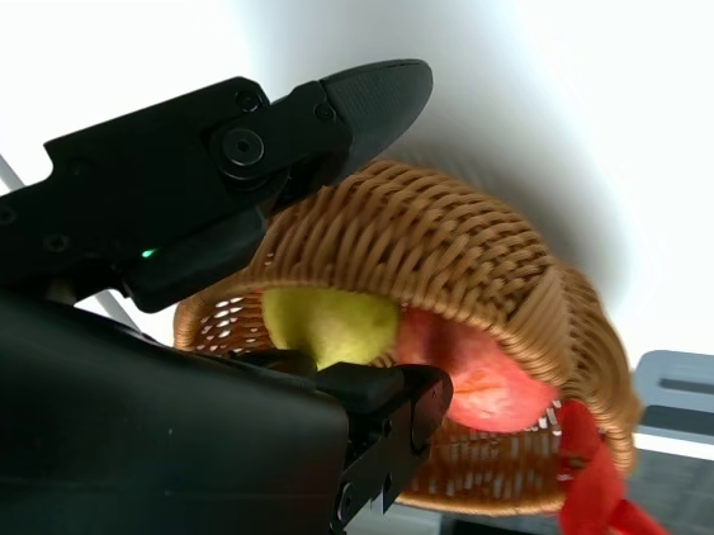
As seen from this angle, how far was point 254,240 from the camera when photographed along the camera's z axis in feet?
0.279

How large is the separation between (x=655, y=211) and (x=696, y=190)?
0.018m

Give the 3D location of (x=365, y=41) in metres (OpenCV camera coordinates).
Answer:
(0.003, -0.087, 0.190)

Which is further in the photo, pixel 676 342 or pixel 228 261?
pixel 676 342

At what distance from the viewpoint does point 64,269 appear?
68 mm

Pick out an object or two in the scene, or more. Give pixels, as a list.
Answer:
- red apple (481,383)
- basket (449,256)
- yellow-green fruit (329,323)

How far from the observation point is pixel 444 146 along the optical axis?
22.1 cm

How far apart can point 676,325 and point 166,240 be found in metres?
0.295

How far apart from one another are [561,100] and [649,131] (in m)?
0.038

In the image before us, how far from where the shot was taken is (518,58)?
183 mm

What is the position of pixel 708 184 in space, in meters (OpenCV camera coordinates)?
(0.146, -0.035, 0.208)

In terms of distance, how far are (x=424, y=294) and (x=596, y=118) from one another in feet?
0.348

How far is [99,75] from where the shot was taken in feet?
0.754

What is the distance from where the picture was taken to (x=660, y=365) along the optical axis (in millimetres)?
315

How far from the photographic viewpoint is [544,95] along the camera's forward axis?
0.193 metres

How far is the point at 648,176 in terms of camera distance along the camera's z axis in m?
0.211

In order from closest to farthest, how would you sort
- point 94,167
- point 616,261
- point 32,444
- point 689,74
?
1. point 32,444
2. point 94,167
3. point 689,74
4. point 616,261

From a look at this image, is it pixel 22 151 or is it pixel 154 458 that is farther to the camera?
pixel 22 151
